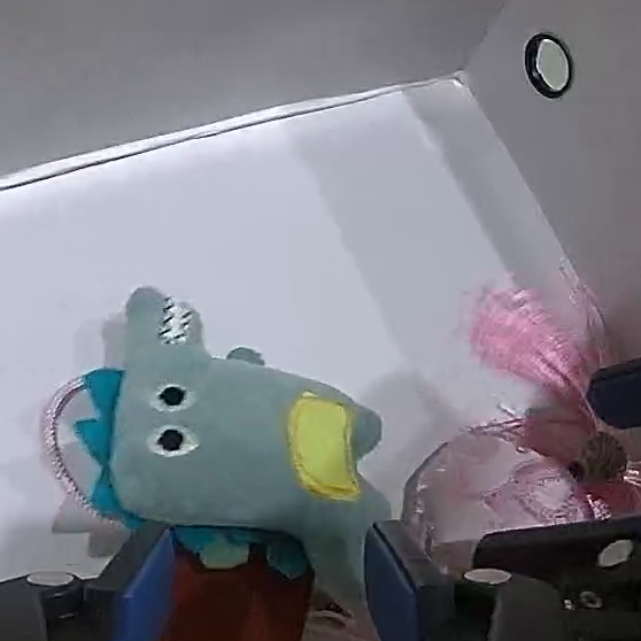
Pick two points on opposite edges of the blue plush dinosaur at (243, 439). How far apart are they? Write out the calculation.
Real size ≈ 5.1 cm
Opposite edges: (190, 548), (277, 372)
Apparent size = √((277 - 190)² + (548 - 372)²) = 196 px
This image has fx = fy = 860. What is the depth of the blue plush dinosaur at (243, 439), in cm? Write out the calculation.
Depth = focal length · real size / apparent size = 860 · 5.1 / 196 = 22.4 cm
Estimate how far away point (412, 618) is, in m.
0.101
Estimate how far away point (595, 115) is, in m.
0.269
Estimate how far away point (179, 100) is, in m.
0.273
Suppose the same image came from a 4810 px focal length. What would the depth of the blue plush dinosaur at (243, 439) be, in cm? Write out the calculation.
Depth = focal length · real size / apparent size = 4810 · 5.1 / 196 = 125.2 cm
